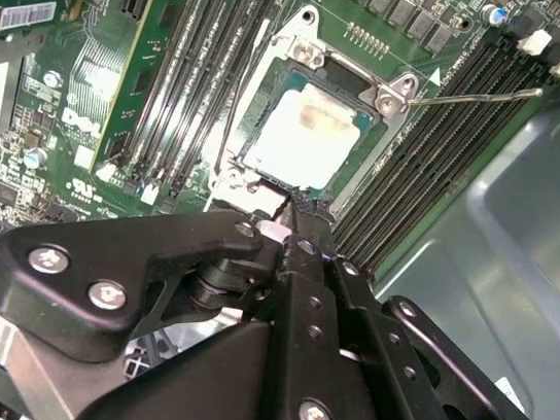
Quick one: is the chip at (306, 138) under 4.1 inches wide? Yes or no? yes
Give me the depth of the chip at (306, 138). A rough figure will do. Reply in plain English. Along the camera's viewing axis, the chip at (306, 138) is 0.20 meters out.
